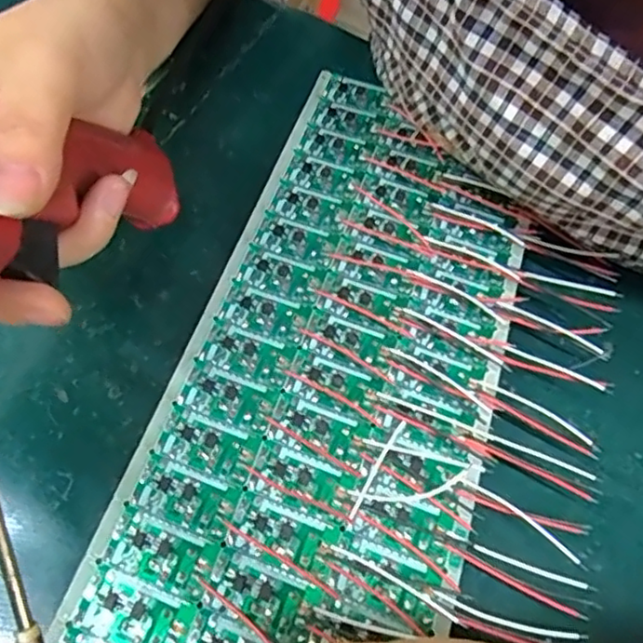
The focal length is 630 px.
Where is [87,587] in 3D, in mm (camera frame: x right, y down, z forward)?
(-75, 84, 196)

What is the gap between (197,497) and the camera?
214mm

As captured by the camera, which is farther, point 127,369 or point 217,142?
point 217,142

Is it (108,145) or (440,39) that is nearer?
(108,145)

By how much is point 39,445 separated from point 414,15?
0.693 ft

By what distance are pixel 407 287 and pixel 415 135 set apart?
0.084 metres

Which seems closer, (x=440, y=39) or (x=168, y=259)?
(x=440, y=39)

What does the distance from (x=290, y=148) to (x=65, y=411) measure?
15.6 centimetres

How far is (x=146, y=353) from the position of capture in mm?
246

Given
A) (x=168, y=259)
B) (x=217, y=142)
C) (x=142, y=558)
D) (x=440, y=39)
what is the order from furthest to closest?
(x=217, y=142)
(x=168, y=259)
(x=440, y=39)
(x=142, y=558)

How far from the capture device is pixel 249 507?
215 mm

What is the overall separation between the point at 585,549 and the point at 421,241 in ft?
0.431

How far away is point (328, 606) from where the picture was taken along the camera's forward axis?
20.6 centimetres

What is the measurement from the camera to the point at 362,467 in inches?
8.97

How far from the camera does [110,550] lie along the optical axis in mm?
202

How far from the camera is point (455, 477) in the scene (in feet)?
0.763

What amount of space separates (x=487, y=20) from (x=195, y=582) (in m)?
0.208

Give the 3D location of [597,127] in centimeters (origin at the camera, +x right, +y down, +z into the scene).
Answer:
(8.9, -6.4, 21.6)

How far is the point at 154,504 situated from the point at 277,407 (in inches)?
2.18

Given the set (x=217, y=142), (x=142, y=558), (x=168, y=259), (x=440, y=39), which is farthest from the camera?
(x=217, y=142)

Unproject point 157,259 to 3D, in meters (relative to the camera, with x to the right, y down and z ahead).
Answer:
(-0.072, -0.027, 0.267)

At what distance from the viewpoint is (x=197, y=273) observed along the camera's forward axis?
0.268 m

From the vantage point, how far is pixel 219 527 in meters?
0.211
